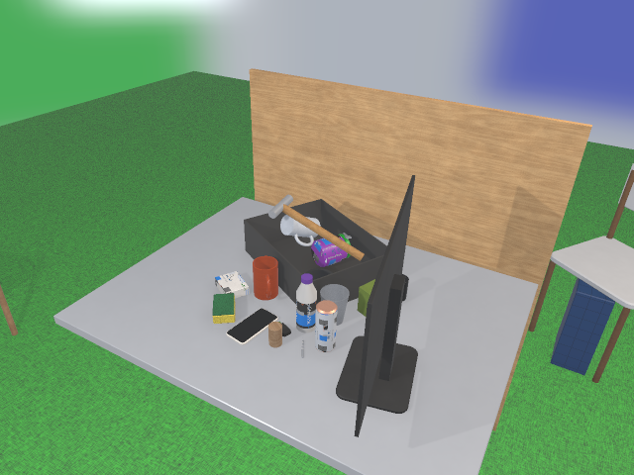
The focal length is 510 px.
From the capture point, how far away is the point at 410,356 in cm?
127.4

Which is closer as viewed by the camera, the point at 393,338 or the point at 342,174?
the point at 393,338

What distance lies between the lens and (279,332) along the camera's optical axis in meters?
1.281

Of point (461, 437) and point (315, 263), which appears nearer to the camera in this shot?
point (461, 437)

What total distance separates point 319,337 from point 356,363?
0.362ft

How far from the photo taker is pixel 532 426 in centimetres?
208.1

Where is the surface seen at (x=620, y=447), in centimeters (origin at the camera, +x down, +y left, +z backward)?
(83.5, -120.4, -200.2)

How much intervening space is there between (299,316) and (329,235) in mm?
309

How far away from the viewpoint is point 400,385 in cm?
119.2

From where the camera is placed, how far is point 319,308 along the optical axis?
4.050 feet

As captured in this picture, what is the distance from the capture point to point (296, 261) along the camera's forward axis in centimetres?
164.0

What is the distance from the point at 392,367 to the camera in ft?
4.069

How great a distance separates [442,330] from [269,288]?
48.7cm

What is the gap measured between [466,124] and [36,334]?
7.244 feet

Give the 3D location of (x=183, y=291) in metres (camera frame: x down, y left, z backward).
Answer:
(0.160, 0.395, -1.496)

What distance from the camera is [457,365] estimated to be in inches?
49.81

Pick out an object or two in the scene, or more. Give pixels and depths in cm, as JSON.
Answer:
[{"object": "hammer", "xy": [312, 227], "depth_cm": 154.4}, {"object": "can", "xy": [325, 326], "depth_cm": 124.2}, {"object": "monitor", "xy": [402, 371], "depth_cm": 123.0}]

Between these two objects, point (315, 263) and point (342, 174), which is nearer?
point (315, 263)
